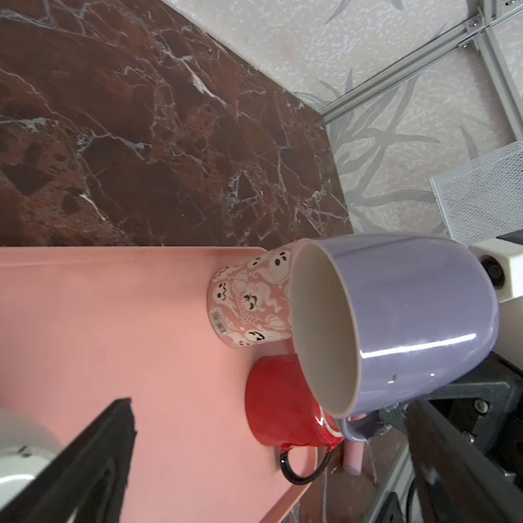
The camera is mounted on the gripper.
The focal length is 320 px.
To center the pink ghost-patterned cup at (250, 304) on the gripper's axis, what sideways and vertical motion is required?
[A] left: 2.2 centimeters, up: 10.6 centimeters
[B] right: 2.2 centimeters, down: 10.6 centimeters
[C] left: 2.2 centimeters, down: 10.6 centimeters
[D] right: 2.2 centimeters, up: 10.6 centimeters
[C]
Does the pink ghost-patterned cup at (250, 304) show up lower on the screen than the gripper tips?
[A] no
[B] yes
[A]
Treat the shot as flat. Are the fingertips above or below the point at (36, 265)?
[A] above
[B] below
[B]
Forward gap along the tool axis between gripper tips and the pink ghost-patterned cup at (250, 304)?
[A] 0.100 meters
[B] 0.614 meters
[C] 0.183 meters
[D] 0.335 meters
[C]
